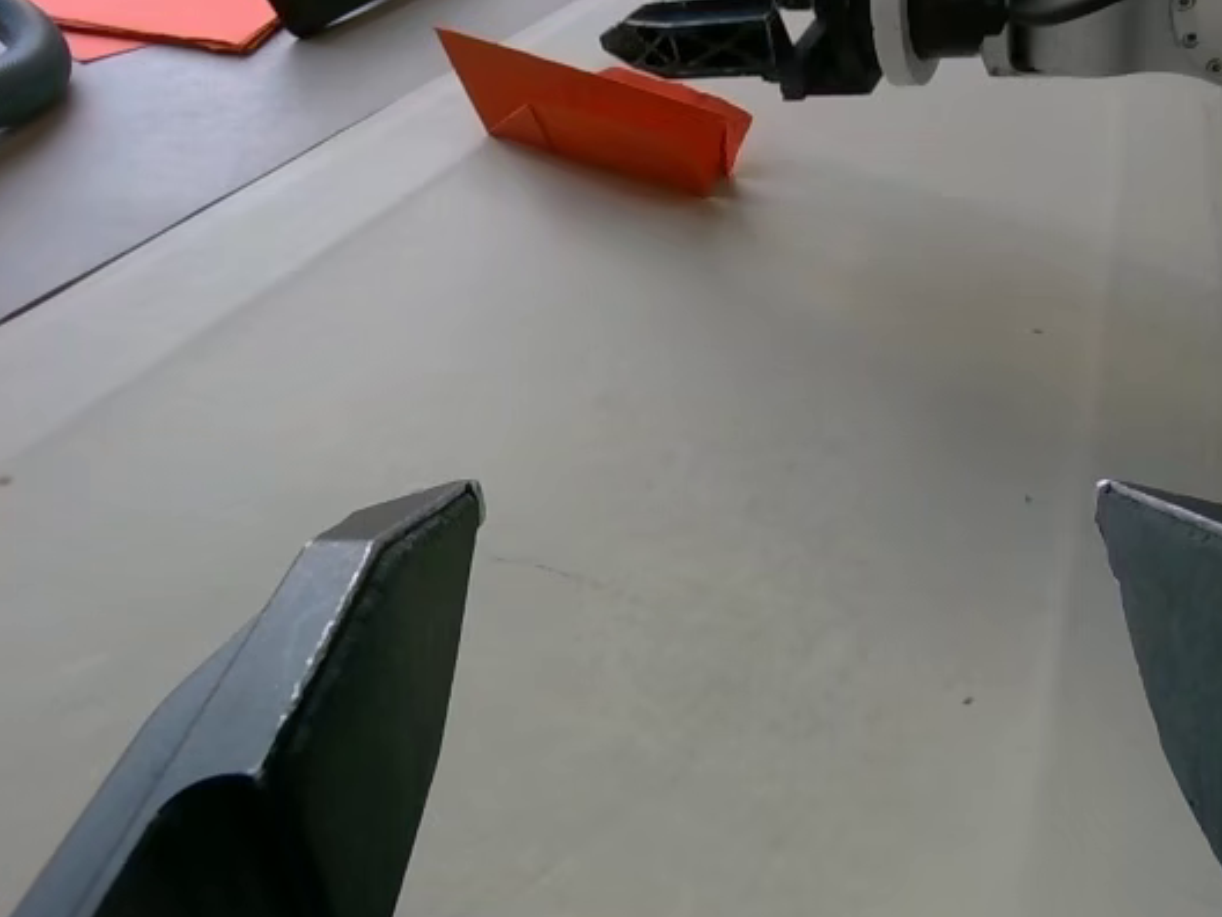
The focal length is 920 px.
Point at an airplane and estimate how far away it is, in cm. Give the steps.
Pixel: (602, 109)
Endpoints: (456, 74), (736, 156)
Apparent size = sqrt((736 - 456)^2 + (156 - 74)^2) = 292 px
Real size ≈ 13.1 cm
Depth = focal length * real size / apparent size = 920 * 13.1 / 292 = 41.3 cm
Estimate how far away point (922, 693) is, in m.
0.230
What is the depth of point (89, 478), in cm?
26.2
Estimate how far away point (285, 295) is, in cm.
32.9
